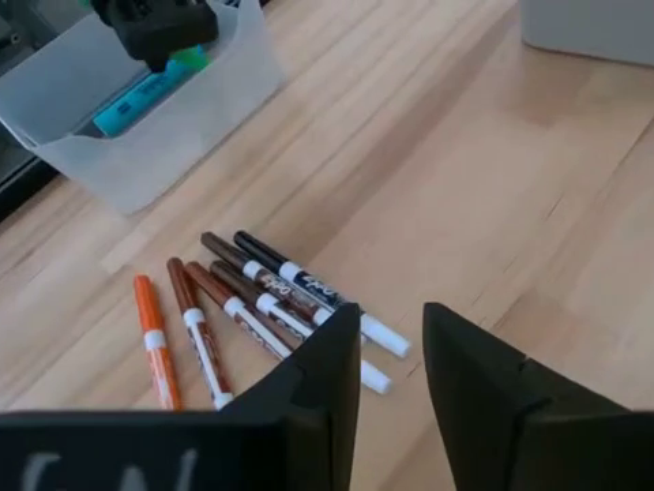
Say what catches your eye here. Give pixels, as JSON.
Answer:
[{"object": "chunky green marker", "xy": [187, 59]}]

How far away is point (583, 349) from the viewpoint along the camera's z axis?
0.639 ft

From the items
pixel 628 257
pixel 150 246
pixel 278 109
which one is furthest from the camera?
pixel 278 109

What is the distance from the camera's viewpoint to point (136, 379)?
26.4 cm

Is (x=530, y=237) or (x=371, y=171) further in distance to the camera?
(x=371, y=171)

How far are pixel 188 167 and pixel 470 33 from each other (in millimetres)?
248

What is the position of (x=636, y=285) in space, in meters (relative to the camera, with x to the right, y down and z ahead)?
(0.149, 0.019, 0.202)

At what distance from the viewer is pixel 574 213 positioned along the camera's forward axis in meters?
0.233

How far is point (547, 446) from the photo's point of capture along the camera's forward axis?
4.9 centimetres

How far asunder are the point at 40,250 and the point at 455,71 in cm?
35.1

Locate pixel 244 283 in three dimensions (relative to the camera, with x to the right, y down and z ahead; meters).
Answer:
(-0.049, 0.023, 0.269)

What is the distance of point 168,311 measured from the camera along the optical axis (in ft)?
0.934

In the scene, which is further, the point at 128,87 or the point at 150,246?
the point at 128,87

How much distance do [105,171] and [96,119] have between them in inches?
4.78

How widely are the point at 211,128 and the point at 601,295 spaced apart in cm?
29.4

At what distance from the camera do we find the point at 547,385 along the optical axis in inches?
2.49

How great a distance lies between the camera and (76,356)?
11.36 inches

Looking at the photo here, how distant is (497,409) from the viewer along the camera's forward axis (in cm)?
6.2
